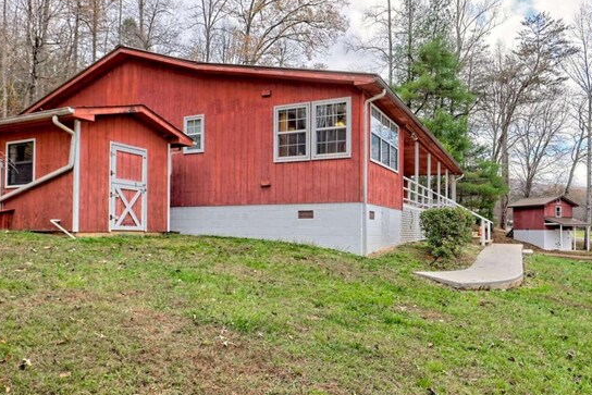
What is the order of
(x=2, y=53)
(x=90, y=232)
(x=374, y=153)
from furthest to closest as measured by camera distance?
(x=2, y=53), (x=374, y=153), (x=90, y=232)

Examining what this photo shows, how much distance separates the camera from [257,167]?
34.2ft

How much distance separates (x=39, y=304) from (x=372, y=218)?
730 cm

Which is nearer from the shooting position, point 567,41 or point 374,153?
point 374,153

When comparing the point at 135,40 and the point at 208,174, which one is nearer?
the point at 208,174

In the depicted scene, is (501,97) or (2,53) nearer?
(2,53)

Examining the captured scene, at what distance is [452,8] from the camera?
26021 mm

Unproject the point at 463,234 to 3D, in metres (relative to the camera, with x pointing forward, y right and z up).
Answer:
(9.71, 3.84, -0.85)

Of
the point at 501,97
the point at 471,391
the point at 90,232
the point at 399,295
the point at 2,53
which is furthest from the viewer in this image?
the point at 501,97

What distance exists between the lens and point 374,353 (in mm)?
3722

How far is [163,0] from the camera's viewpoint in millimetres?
23144

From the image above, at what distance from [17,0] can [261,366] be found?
73.2 ft

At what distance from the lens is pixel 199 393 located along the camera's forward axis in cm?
273

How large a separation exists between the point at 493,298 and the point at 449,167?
12599mm

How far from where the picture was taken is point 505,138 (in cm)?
2949

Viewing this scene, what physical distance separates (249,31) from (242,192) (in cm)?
1468

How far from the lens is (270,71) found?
10098 mm

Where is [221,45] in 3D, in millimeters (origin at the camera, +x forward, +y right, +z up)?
(24495, -4232, 8654)

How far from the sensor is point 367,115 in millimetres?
9584

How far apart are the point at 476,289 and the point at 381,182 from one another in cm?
417

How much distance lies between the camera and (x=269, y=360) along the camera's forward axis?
331 centimetres

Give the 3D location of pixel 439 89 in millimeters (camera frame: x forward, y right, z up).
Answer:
(22492, 7554, 5678)

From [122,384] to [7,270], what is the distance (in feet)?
10.1
